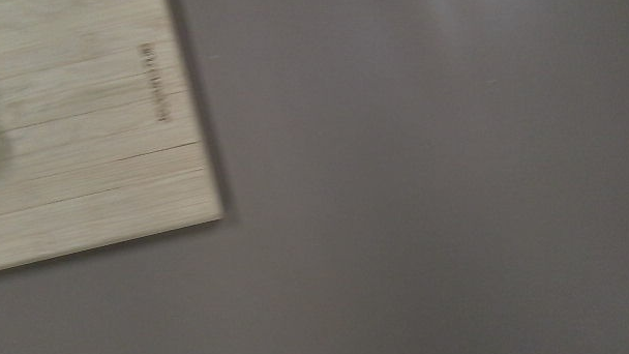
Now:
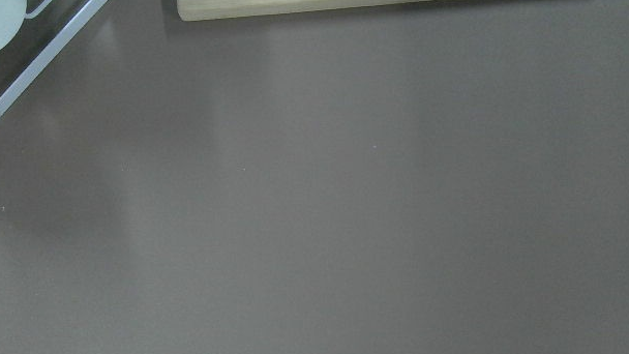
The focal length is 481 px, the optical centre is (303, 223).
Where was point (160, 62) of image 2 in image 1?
out of view
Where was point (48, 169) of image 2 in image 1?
out of view
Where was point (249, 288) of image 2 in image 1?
out of view
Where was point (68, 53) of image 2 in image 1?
out of view
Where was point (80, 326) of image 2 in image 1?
out of view
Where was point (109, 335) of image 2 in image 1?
out of view
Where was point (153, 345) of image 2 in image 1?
out of view
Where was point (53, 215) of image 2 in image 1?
out of view
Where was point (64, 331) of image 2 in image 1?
out of view
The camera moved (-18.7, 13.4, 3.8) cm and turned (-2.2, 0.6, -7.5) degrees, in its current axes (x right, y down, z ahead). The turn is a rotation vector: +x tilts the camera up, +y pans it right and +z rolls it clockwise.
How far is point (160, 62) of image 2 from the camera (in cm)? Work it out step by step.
In image 1: out of view, so can't triangulate
Depth by eye ≈ 35.6 cm
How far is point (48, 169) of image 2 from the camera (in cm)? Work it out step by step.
In image 1: out of view, so can't triangulate
Depth by eye ≈ 35.1 cm
